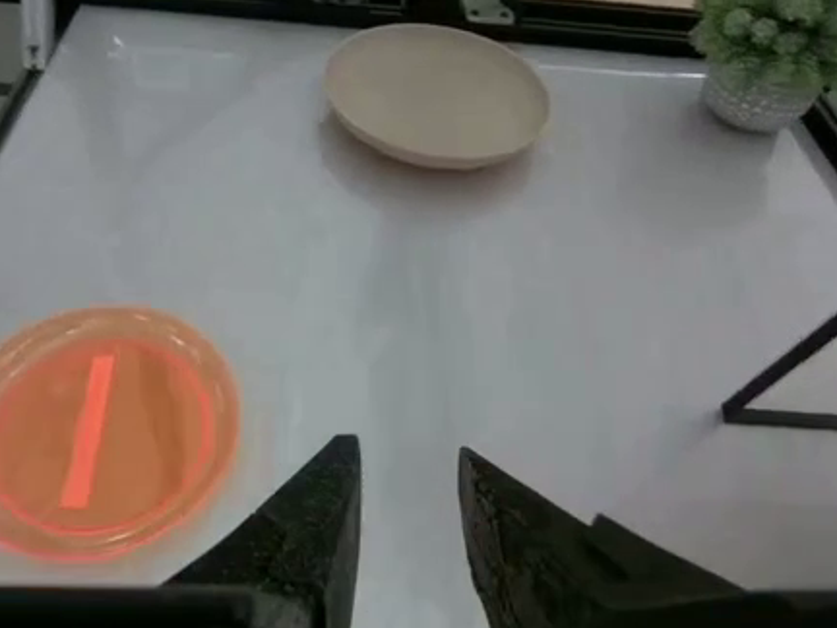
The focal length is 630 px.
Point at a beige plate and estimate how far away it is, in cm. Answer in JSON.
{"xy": [438, 95], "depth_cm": 58.2}
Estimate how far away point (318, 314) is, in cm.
41.9
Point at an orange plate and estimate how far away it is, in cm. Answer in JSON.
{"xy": [93, 415], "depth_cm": 35.8}
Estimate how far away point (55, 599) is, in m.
0.04
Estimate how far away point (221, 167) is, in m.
0.50
